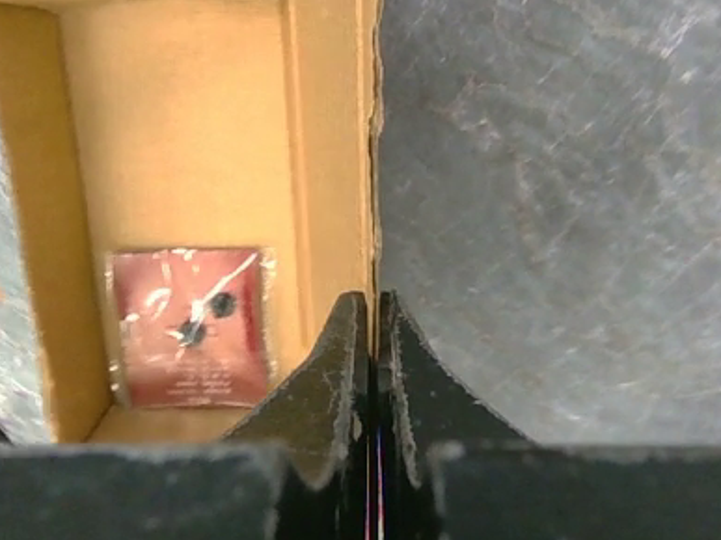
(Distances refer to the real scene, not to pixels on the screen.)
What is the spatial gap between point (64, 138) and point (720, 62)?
260mm

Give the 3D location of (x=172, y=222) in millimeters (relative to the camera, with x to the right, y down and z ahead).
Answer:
(-76, -19, 295)

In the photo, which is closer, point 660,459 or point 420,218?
point 660,459

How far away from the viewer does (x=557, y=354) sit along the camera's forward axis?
32.7 centimetres

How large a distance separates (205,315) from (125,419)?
56mm

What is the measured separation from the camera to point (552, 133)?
0.960 feet

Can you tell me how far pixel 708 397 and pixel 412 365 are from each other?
0.28m

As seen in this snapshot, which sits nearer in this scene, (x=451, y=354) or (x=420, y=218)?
(x=420, y=218)

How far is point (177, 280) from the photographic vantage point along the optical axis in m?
0.30

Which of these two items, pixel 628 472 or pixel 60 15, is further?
pixel 60 15

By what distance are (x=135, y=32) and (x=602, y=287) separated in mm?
218

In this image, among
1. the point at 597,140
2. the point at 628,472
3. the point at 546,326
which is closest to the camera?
the point at 628,472

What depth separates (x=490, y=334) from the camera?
32.3 centimetres

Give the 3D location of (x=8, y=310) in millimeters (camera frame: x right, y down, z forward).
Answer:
(-148, 17, 311)

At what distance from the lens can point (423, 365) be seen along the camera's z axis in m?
0.10

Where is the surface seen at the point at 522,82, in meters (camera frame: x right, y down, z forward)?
(0.065, -0.075, 0.285)

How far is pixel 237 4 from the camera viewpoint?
10.34 inches

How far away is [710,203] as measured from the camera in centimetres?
30.5

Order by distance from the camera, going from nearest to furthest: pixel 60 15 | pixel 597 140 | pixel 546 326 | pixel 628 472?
pixel 628 472 → pixel 60 15 → pixel 597 140 → pixel 546 326

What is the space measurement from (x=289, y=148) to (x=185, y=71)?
0.05 meters

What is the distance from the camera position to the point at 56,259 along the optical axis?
27.4 centimetres

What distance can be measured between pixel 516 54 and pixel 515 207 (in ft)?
0.21

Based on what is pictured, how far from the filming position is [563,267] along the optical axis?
31.3 centimetres
